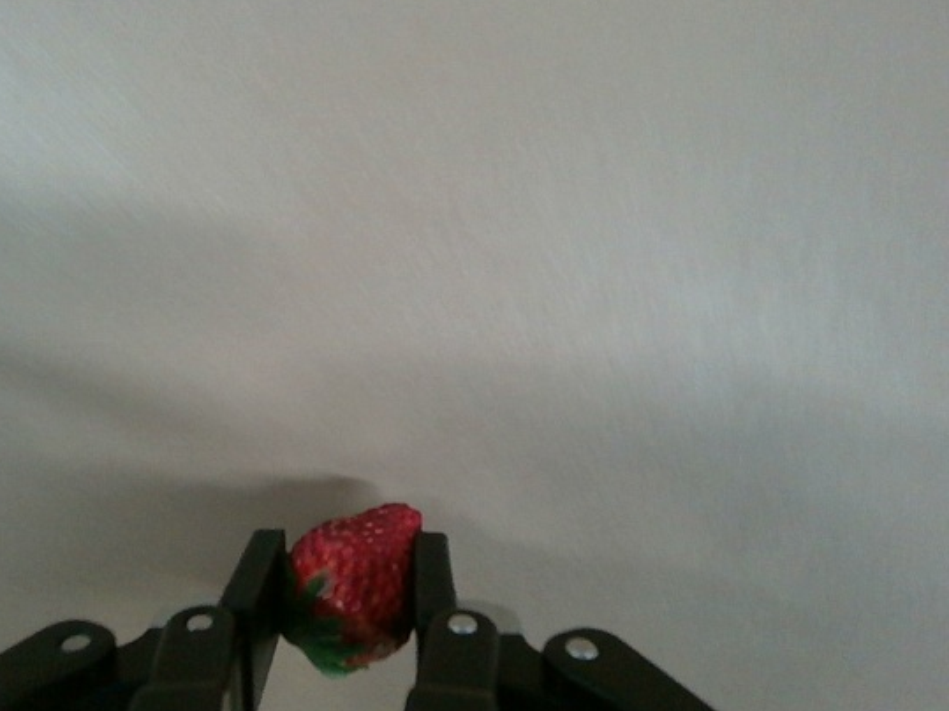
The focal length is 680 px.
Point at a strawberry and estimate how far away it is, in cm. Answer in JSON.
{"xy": [347, 606], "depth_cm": 13.2}
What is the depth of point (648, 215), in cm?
17.5
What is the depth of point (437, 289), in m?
0.172
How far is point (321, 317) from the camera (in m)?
0.171
